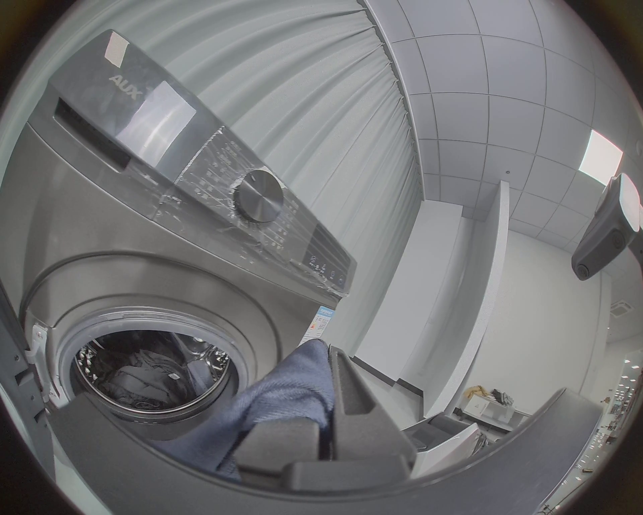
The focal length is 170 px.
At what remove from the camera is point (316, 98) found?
75.0 centimetres

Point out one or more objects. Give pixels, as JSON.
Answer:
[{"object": "cloth", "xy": [288, 395]}]

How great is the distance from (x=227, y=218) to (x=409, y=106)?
91.77 inches

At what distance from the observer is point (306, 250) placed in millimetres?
270

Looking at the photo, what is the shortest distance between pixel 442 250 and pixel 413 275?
25.50 inches

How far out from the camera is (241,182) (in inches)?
6.41

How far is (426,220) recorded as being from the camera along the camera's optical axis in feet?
8.810

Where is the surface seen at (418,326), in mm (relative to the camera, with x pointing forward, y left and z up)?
(2175, -1406, -982)

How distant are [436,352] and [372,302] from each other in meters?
1.250

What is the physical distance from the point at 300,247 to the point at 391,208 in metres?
1.841

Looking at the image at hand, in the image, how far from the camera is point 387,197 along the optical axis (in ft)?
5.482

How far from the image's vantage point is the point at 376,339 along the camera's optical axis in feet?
7.626

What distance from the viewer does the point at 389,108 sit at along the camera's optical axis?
1.262 m

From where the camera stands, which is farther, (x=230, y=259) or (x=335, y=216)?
(x=335, y=216)

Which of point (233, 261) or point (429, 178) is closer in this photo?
point (233, 261)

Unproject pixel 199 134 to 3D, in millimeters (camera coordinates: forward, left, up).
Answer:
(125, 117, 119)

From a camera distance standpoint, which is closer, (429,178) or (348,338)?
(348,338)

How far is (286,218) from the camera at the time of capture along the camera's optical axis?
0.230 m
